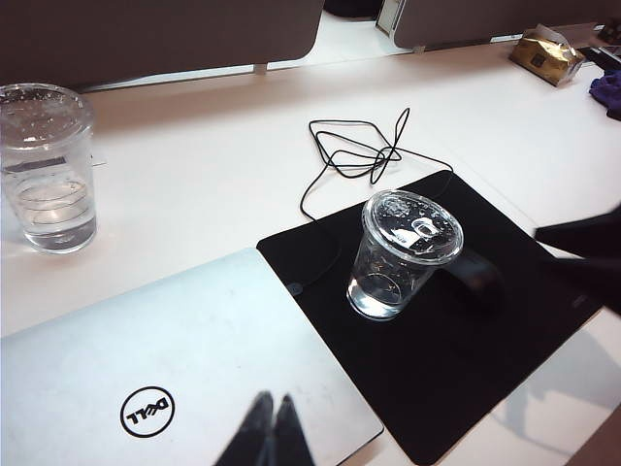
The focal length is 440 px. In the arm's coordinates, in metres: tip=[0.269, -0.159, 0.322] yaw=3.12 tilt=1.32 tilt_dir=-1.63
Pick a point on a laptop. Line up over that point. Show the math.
Laptop: pixel (147, 376)
Spot straight below the gripper: below the image
Error right in the image ≈ -0.090 m
Error up in the image ≈ 0.142 m
Image right, in the arm's axes = (cos(yaw), sin(yaw)) = (cos(3.12), sin(3.12)) = (-1.000, 0.022)
Image up, in the arm's axes = (-sin(yaw), cos(yaw)) = (-0.022, -1.000)
Move = error right × image right + error up × image up = -0.090 × (-1.000, 0.022) + 0.142 × (-0.022, -1.000) = (0.087, -0.144) m
Target = tip + move = (0.269, -0.159) + (0.087, -0.144) = (0.356, -0.303) m
Distance to move = √(0.087² + (-0.144)²) = 0.168 m
Lined up to begin with (within 0.02 m)? 0.168 ≥ 0.02, so no
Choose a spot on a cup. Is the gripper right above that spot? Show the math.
Cup: pixel (46, 120)
Spot straight below the gripper: below the image
Error right in the image ≈ -0.201 m
Error up in the image ≈ 0.283 m
Image right, in the arm's axes = (cos(yaw), sin(yaw)) = (cos(3.12), sin(3.12)) = (-1.000, 0.022)
Image up, in the arm's axes = (-sin(yaw), cos(yaw)) = (-0.022, -1.000)
Move = error right × image right + error up × image up = -0.201 × (-1.000, 0.022) + 0.283 × (-0.022, -1.000) = (0.195, -0.287) m
Target = tip + move = (0.269, -0.159) + (0.195, -0.287) = (0.464, -0.446) m
Distance to move = √(0.195² + (-0.287)²) = 0.347 m
Lined up (within 0.02 m)? 0.347 ≥ 0.02, so no
